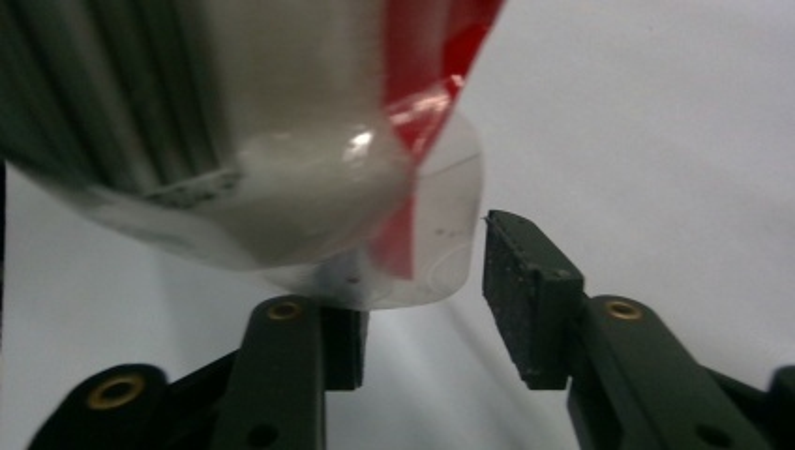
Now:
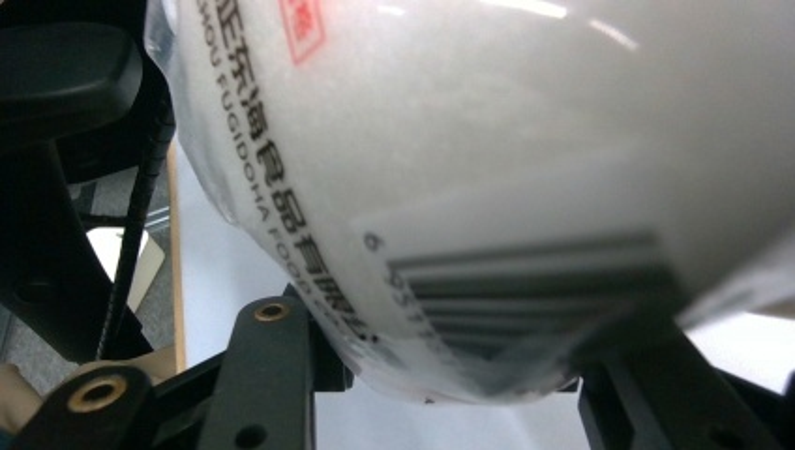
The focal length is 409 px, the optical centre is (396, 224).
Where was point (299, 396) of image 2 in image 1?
on the gripper
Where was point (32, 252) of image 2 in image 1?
out of view
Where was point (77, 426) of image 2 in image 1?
on the gripper
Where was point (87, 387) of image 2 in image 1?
on the gripper
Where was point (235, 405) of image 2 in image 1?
on the gripper
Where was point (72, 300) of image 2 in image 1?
out of view
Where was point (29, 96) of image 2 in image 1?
out of view
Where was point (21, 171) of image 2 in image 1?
out of view
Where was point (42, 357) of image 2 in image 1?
out of view
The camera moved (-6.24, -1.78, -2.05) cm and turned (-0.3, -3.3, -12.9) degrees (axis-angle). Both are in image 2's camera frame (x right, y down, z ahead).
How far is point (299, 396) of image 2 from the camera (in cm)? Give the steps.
Match in image 1: it moves with the camera, so can't triangulate
Depth by eye ≈ 5.8 cm
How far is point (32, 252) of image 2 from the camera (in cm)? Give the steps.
Match in image 1: out of view, so can't triangulate
Depth by eye ≈ 25.8 cm
